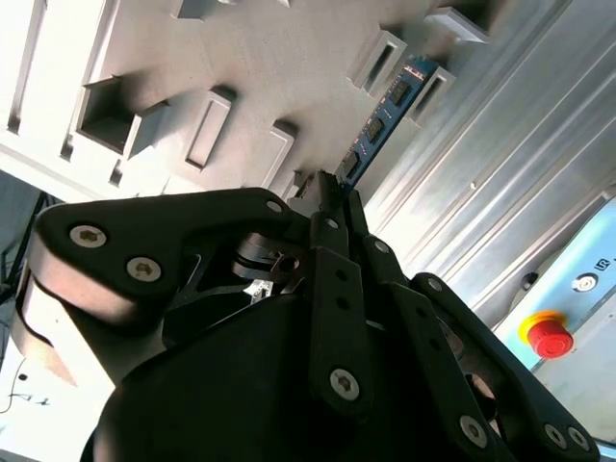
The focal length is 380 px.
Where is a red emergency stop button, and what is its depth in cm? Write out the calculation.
Position in the image: (551, 341)
Opposite edges: (536, 323), (563, 355)
Size in pixels = sqrt((563 - 536)^2 + (355 - 323)^2) = 42 px
Physical size ≈ 3.0 cm
Distance from the camera = focal length * physical size / size in pixels = 380 * 3.0 / 42 = 27.1 cm
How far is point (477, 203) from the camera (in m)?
0.295
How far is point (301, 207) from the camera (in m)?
0.138
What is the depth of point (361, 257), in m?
0.124
